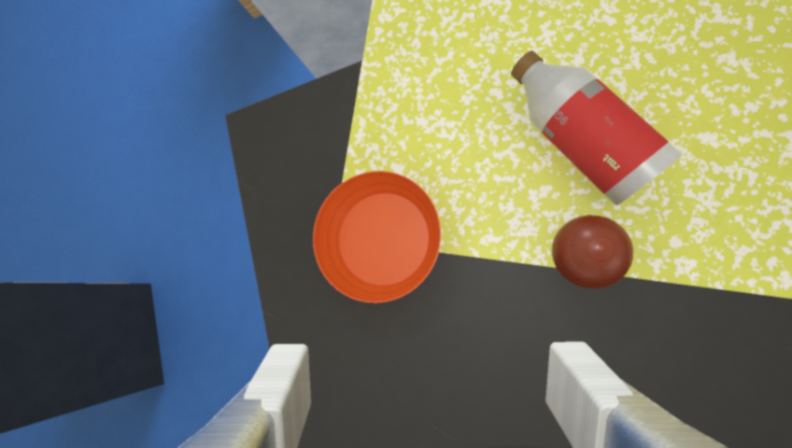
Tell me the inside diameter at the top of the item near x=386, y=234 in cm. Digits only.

13

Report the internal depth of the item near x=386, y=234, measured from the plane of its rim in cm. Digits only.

3

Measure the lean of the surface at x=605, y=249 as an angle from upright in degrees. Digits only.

83

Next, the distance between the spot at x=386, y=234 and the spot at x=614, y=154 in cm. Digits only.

23

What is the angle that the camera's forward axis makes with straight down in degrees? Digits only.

16

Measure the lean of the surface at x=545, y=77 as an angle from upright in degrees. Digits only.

56

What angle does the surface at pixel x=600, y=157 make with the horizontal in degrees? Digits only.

45

